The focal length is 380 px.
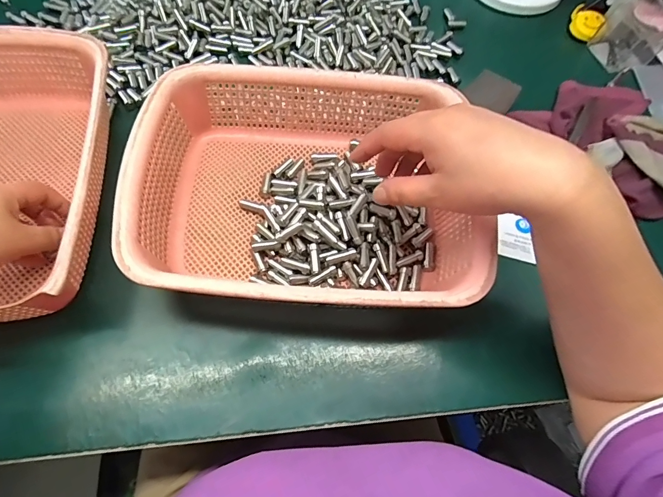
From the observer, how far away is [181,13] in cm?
45.3

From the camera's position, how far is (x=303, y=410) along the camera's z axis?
30.7 cm

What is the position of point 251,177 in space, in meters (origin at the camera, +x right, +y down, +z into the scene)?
(-0.083, -0.073, 0.386)

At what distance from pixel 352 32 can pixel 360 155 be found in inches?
10.15

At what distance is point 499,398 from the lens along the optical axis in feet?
1.09

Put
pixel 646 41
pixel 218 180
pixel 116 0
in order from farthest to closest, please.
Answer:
pixel 646 41, pixel 116 0, pixel 218 180

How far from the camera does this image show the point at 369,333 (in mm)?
356

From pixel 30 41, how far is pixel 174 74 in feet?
0.52

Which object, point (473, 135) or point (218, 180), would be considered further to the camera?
point (218, 180)

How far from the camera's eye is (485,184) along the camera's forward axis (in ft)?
0.77

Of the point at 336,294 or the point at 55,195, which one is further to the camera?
the point at 55,195

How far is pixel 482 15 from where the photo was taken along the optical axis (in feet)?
1.78

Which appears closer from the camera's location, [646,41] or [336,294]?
[336,294]

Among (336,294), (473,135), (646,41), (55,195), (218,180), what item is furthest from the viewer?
(646,41)

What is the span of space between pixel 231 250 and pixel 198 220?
0.04 m

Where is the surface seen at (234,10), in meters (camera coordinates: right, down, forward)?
(-0.122, -0.299, 0.470)

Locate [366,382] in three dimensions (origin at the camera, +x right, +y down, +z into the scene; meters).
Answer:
(0.027, 0.111, 0.321)

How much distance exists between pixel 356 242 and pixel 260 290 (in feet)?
0.36

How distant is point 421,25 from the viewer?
51.2cm

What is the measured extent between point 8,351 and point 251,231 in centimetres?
22.8

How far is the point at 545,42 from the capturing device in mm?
528

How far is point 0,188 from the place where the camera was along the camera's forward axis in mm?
260

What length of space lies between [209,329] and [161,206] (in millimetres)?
117
